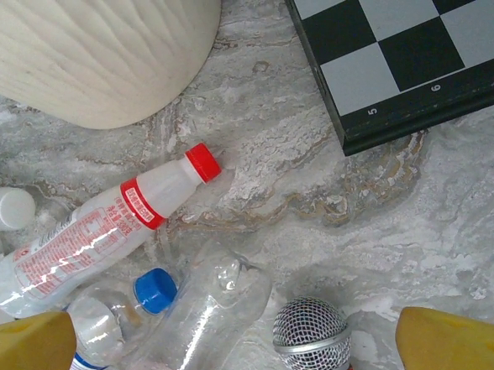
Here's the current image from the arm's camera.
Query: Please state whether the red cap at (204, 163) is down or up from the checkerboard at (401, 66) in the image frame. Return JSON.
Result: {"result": "down"}
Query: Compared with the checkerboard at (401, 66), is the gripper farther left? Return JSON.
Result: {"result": true}
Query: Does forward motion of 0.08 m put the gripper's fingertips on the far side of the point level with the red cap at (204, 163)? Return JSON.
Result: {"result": false}
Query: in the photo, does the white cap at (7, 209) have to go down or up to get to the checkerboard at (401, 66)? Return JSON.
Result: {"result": "up"}
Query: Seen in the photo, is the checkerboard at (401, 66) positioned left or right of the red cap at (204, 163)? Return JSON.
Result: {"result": "right"}
